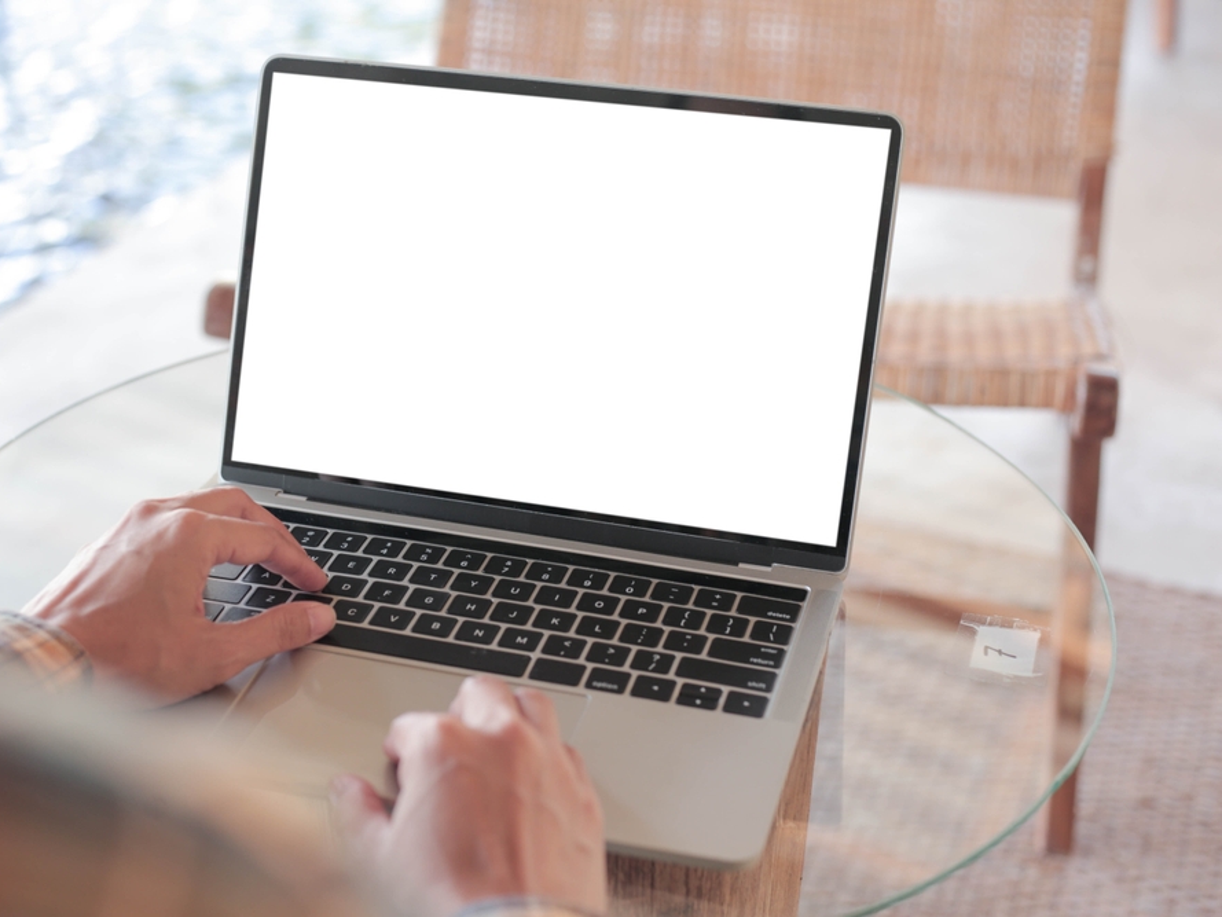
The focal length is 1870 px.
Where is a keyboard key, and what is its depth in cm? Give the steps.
Pixel: (428, 649)
Edge pixels: (320, 638), (551, 660)
Size in pixels = √((551 − 320)² + (660 − 638)²) = 232 px
True size ≈ 10.4 cm
Distance = focal length × true size ÷ size in pixels = 1870 × 10.4 ÷ 232 = 83.8 cm
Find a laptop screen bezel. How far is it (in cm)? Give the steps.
Pixel: (539, 513)
Edge pixels: (242, 266), (863, 414)
Size in pixels = √((863 − 242)² + (414 − 266)²) = 638 px
True size ≈ 31.1 cm
Distance = focal length × true size ÷ size in pixels = 1870 × 31.1 ÷ 638 = 91.2 cm
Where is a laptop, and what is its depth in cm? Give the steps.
Pixel: (558, 415)
Edge pixels: (476, 74), (674, 861)
Size in pixels = √((674 − 476)² + (861 − 74)²) = 812 px
True size ≈ 39.0 cm
Distance = focal length × true size ÷ size in pixels = 1870 × 39.0 ÷ 812 = 89.8 cm
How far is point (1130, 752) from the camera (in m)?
1.335
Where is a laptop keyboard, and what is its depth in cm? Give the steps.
Pixel: (535, 615)
Edge pixels: (213, 569), (786, 648)
Size in pixels = √((786 − 213)² + (648 − 569)²) = 578 px
True size ≈ 26.6 cm
Distance = focal length × true size ÷ size in pixels = 1870 × 26.6 ÷ 578 = 86.1 cm
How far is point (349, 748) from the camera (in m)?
0.791
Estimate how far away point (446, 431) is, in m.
0.929
